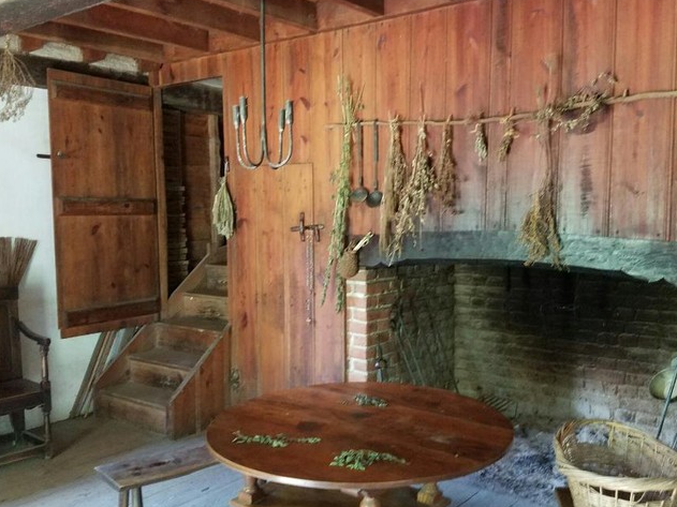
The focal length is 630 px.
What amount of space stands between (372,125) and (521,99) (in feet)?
2.56

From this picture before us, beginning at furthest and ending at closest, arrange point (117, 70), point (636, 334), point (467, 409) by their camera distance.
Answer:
point (117, 70), point (636, 334), point (467, 409)

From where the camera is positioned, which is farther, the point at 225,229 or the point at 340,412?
the point at 225,229

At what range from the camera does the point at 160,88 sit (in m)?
4.34

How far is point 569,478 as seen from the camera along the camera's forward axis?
6.15 feet

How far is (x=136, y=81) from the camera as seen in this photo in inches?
169

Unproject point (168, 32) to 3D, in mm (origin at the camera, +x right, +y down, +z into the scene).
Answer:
(-955, -1247, 3597)

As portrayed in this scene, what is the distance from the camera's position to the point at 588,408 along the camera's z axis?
3690mm

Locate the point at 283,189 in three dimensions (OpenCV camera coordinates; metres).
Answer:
(-0.31, -0.37, 3.60)

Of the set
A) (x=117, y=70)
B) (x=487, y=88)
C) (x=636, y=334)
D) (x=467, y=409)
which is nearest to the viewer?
(x=467, y=409)

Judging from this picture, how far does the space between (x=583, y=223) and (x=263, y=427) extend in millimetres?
1493

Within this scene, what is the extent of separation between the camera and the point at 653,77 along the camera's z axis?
2.34 metres

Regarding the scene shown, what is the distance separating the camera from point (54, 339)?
4.12 meters

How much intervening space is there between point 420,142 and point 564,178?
2.32 ft

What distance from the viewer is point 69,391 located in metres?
4.22

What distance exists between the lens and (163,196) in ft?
14.5

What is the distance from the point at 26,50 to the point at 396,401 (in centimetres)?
298

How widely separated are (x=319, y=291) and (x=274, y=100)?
1126mm

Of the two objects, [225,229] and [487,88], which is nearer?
[487,88]

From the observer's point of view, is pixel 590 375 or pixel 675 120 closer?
pixel 675 120

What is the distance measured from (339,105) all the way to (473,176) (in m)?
0.87

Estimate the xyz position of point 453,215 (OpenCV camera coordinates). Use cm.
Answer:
(53, -17, 290)

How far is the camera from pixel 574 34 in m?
2.52
